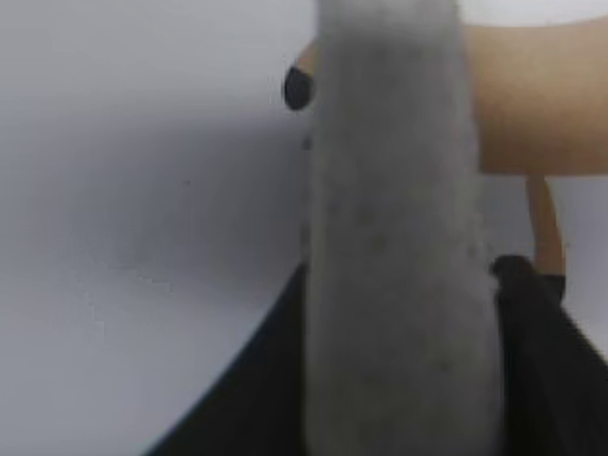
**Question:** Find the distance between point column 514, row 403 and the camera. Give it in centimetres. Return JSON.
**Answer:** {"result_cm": 9.8}

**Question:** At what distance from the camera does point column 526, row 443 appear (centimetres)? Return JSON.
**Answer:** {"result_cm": 9.2}

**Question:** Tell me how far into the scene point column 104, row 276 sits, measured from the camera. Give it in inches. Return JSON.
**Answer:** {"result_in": 6.5}

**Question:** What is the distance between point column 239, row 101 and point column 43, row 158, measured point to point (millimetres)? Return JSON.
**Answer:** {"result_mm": 35}

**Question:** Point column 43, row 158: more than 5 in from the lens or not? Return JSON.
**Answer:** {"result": true}

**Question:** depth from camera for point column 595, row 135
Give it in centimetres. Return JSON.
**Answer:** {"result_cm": 14.0}

